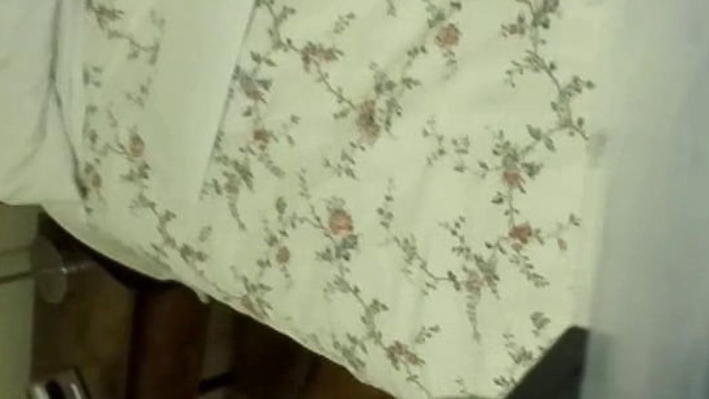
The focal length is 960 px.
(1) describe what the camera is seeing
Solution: A pale floral-patterned fabric with reddish flowers and leafy vines fills most of a slightly blurry view, with dark and brown wooden-looking items at the lower left.
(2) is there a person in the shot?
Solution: no, nobody visible
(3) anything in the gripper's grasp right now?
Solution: It doesn't appear to be holding anything.
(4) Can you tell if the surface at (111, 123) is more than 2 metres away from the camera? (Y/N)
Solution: N.
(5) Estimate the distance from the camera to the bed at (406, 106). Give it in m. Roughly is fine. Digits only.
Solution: 0.94
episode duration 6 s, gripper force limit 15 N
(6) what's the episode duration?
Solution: 6 s
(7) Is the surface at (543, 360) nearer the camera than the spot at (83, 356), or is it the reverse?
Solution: surface at (543, 360)
